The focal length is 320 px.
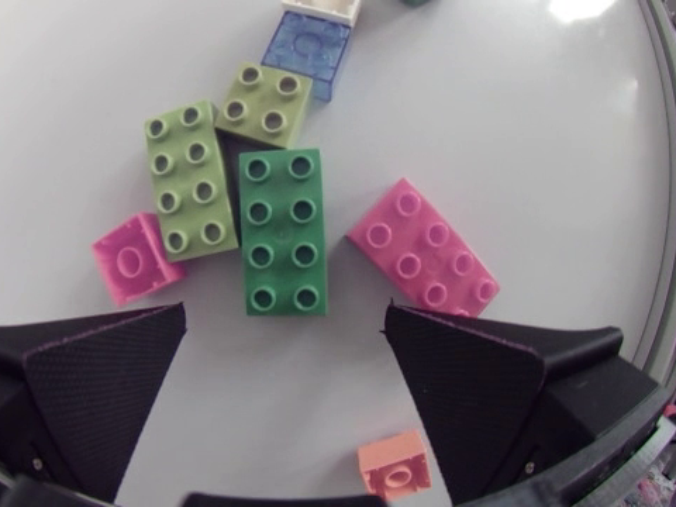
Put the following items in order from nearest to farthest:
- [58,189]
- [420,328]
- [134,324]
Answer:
1. [134,324]
2. [420,328]
3. [58,189]

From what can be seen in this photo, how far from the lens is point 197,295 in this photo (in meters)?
0.135

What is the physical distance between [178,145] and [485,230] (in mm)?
139

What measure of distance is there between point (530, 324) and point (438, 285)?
0.075 meters

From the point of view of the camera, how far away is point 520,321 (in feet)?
0.472

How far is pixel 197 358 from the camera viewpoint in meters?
0.137

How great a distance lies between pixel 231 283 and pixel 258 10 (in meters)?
0.137

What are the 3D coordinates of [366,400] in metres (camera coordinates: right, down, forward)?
(0.016, 0.070, 0.143)

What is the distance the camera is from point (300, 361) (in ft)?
0.457

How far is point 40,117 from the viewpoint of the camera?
0.120 meters

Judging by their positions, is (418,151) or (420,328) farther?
(418,151)

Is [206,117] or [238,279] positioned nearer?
[206,117]

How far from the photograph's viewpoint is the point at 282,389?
5.52 inches

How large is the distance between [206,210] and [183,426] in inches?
4.67

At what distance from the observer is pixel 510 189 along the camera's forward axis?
0.138m

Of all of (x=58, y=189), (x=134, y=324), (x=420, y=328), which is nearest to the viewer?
(x=134, y=324)

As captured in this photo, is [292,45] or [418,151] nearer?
[292,45]

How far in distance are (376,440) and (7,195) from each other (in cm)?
27.3

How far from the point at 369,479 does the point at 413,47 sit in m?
0.208

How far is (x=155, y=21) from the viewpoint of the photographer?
12.1cm

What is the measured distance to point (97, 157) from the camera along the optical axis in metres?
0.126

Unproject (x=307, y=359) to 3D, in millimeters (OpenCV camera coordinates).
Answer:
(-12, 48, 139)

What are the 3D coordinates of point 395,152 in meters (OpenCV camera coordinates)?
(0.026, -0.043, 0.134)
